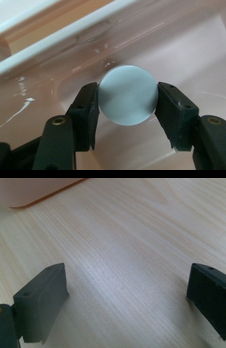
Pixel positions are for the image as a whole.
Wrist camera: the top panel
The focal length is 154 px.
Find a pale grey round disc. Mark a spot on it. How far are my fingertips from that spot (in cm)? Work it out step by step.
Where the fingertips would meet: pixel (126, 95), depth ≈ 11.4 cm
Pale grey round disc: pixel (127, 96), depth ≈ 9.6 cm
Ahead = object depth - fingertip depth = 9.6 - 11.4 = -1.8 cm
Right of the fingertips ≈ -0.1 cm
Down from the fingertips ≈ -0.1 cm
Straight-line distance = √(ahead² + right² + down²) = √((-1.8)² + (-0.1)² + (-0.1)²) = 1.8 cm
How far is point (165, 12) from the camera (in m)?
0.162
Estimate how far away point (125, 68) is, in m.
0.093
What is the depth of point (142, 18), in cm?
16.1
